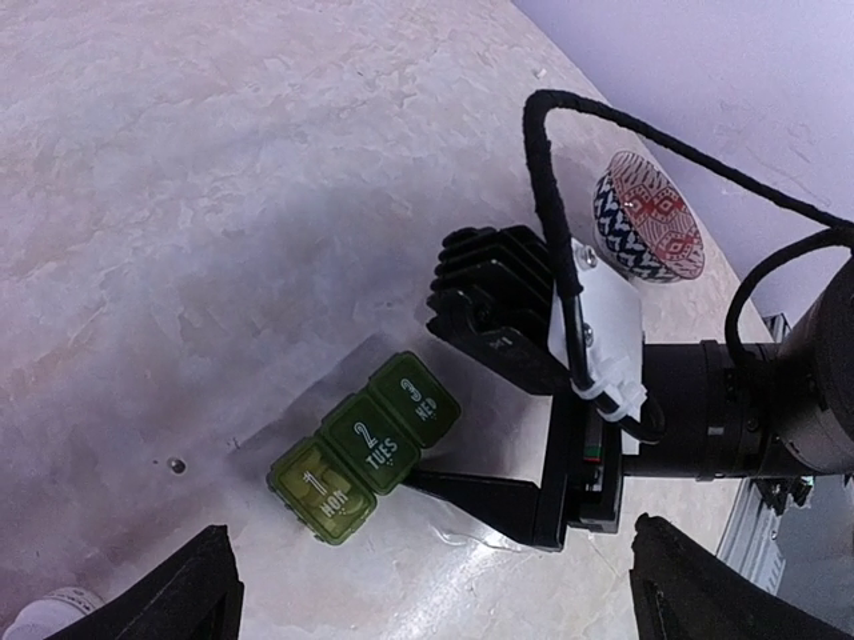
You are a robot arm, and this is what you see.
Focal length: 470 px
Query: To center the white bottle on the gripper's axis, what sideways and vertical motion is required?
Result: 143mm left, then 69mm down
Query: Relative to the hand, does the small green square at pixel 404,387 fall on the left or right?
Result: Left
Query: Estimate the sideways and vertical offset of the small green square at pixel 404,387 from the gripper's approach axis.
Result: 11mm left, then 30mm down
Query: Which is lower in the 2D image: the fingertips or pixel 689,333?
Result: The fingertips
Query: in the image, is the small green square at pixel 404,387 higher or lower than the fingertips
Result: Higher
